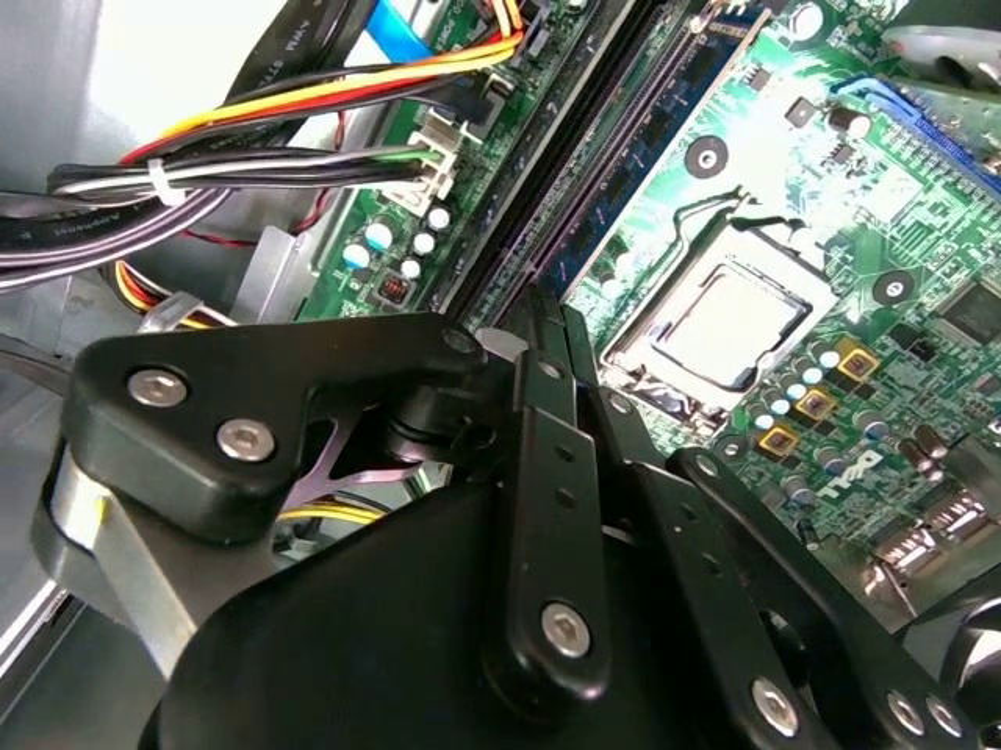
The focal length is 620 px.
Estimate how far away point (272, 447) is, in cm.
7.3
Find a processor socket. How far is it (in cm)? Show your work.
Pixel: (735, 305)
Opposite edges: (652, 402), (786, 247)
Apparent size = sqrt((786 - 652)^2 + (402 - 247)^2) = 205 px
Physical size: about 6.5 cm
Depth = focal length * physical size / apparent size = 620 * 6.5 / 205 = 19.7 cm
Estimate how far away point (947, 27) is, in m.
0.114
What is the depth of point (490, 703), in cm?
6.0
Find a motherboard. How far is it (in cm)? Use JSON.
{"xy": [767, 219], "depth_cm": 17.9}
